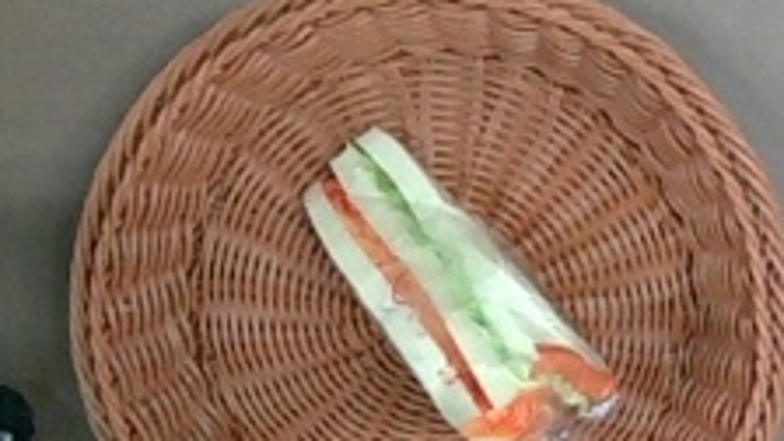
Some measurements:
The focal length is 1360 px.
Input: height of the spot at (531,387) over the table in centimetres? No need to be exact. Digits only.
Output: 10
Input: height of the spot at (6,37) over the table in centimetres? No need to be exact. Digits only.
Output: 0
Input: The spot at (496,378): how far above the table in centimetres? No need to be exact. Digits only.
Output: 9
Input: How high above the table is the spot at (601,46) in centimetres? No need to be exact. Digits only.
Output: 4
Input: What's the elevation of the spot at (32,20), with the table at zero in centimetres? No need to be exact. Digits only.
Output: 0
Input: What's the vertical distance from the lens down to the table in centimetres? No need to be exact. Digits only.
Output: 59
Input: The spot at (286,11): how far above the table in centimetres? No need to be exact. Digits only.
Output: 4
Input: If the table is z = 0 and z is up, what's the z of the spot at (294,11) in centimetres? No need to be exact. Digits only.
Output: 4
